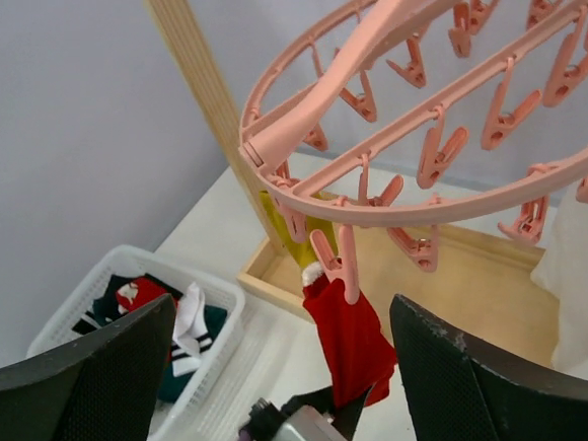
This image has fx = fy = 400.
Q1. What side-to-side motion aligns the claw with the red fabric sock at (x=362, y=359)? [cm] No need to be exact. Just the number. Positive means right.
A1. 6

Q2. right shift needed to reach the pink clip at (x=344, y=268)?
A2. yes

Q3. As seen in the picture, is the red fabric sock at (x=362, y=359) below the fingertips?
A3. yes

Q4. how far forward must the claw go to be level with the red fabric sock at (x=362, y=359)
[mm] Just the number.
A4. 55

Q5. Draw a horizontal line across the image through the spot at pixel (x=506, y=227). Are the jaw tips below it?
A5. yes

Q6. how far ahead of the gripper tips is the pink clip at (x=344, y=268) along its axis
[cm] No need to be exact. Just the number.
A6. 9

